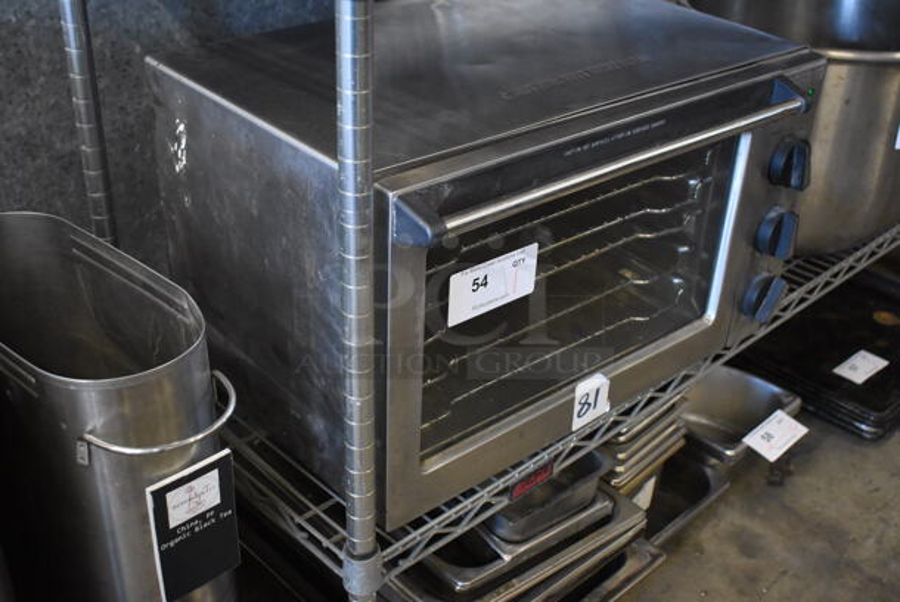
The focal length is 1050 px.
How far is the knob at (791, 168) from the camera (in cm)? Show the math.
Opposite edges: (795, 138), (796, 190)
Actual span: about 5.6 cm
Span in pixels = sqrt((796 - 795)^2 + (190 - 138)^2) = 52 px
Distance from the camera = focal length * actual span / span in pixels = 1050 * 5.6 / 52 = 113.1 cm
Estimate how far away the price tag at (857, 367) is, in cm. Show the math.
Opposite edges: (832, 372), (889, 362)
Actual span: about 9.8 cm
Span in pixels = sqrt((889 - 832)^2 + (372 - 362)^2) = 58 px
Distance from the camera = focal length * actual span / span in pixels = 1050 * 9.8 / 58 = 177.4 cm
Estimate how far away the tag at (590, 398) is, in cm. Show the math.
Opposite edges: (603, 374), (572, 430)
Actual span: about 6.7 cm
Span in pixels = sqrt((603 - 572)^2 + (430 - 374)^2) = 64 px
Distance from the camera = focal length * actual span / span in pixels = 1050 * 6.7 / 64 = 109.9 cm
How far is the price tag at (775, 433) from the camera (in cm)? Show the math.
Opposite edges: (756, 452), (794, 418)
Actual span: about 7.2 cm
Span in pixels = sqrt((794 - 756)^2 + (452 - 418)^2) = 51 px
Distance from the camera = focal length * actual span / span in pixels = 1050 * 7.2 / 51 = 148.2 cm
